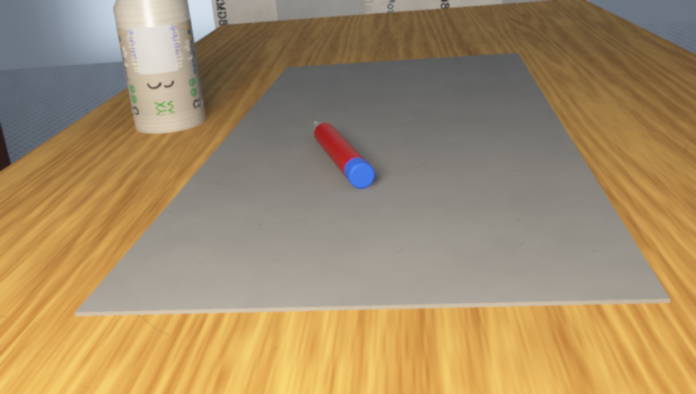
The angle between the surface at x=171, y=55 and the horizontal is 90°.
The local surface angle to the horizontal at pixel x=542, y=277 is 0°.
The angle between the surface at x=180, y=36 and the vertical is 0°.
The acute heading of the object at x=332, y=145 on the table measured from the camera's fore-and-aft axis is 12°.
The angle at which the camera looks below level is 21°.
